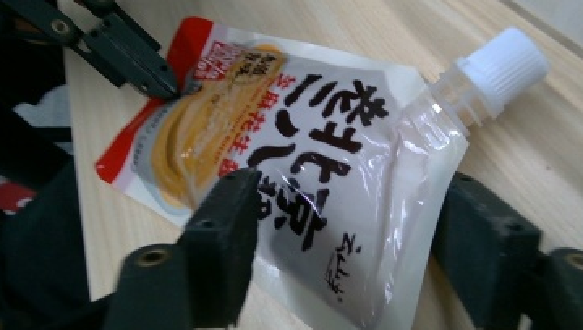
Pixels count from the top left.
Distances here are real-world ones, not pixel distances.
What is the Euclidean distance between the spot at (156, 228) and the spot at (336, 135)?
8.9 cm.
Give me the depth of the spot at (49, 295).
23.5 cm.
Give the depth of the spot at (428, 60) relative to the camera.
13.0 cm.
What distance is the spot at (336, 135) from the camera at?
11.1 cm.
